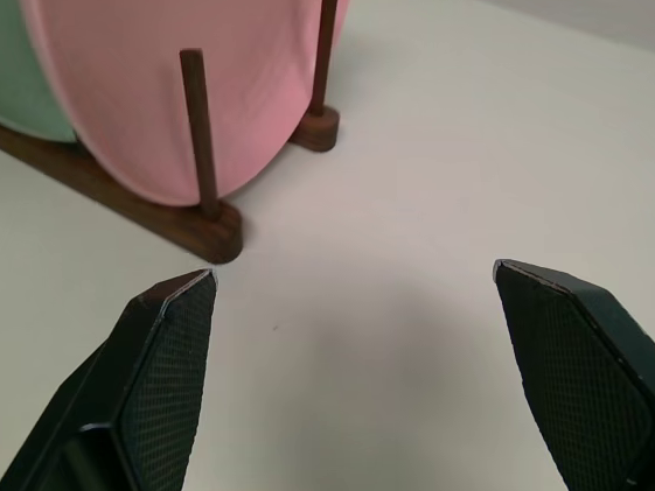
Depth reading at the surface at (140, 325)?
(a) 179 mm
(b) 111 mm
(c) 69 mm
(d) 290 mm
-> c
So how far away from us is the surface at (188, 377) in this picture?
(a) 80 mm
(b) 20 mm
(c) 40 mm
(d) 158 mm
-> a
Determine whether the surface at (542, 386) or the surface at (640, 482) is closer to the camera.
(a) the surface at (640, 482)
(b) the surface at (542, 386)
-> a
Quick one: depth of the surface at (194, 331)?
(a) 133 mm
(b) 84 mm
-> b
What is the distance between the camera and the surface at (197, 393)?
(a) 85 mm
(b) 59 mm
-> a
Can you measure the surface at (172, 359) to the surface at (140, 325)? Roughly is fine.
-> 8 mm.
